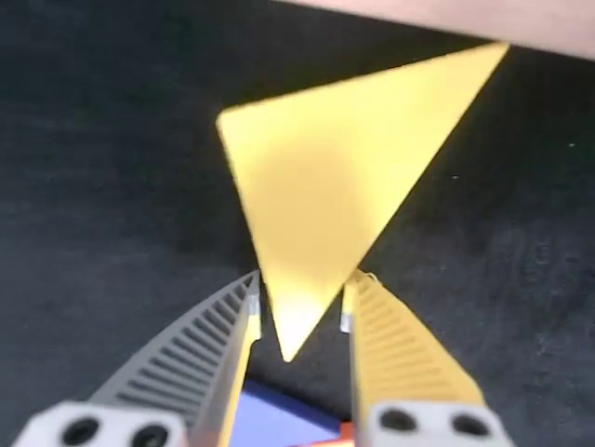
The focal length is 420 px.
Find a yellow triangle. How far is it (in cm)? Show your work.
Pixel: (344, 186)
Opposite edges: (252, 103), (399, 206)
Apparent size = √((399 - 252)² + (206 - 103)²) = 179 px
Physical size ≈ 4.8 cm
Distance from the camera = focal length × physical size / apparent size = 420 × 4.8 / 179 = 11.3 cm
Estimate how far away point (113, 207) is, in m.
0.11
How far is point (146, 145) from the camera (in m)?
0.10
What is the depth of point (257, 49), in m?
0.10
